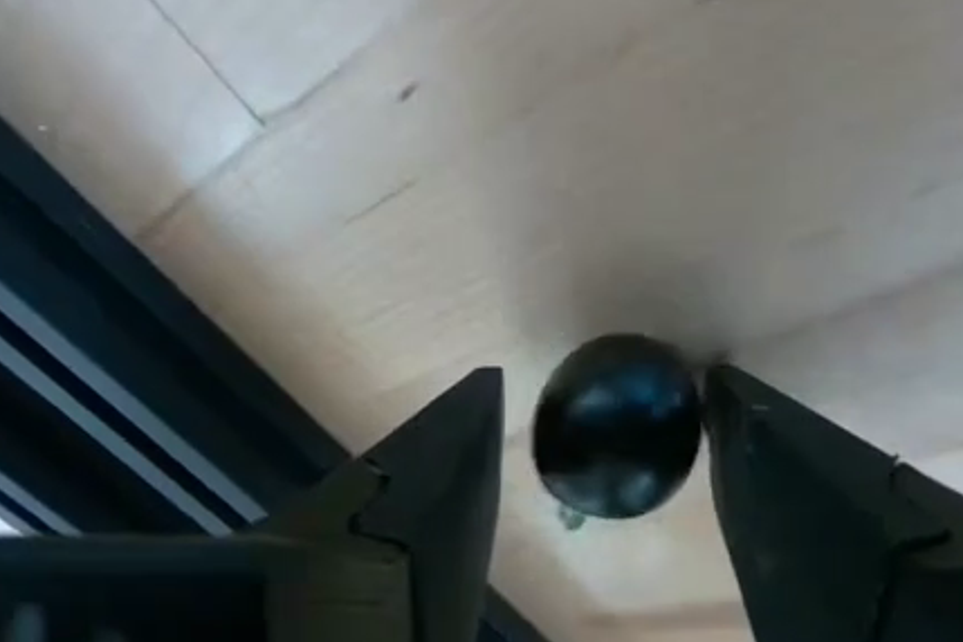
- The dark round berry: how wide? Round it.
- 2 cm
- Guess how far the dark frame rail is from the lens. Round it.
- 11 cm
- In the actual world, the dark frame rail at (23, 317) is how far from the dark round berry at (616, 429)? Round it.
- 9 cm
